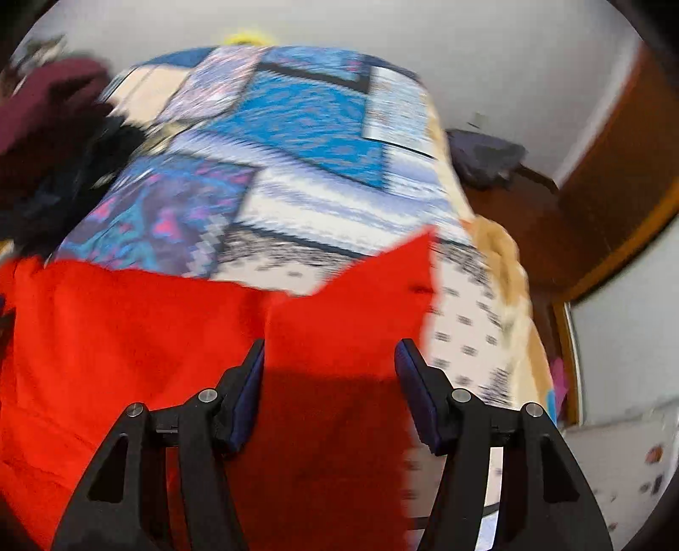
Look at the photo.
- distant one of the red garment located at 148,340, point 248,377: The red garment located at 148,340
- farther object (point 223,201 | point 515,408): Point 223,201
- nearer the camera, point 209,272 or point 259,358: Point 259,358
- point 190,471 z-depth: 0.045 m
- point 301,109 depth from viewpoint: 0.359 m
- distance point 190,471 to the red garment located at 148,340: 0.104 m
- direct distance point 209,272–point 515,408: 0.252 m
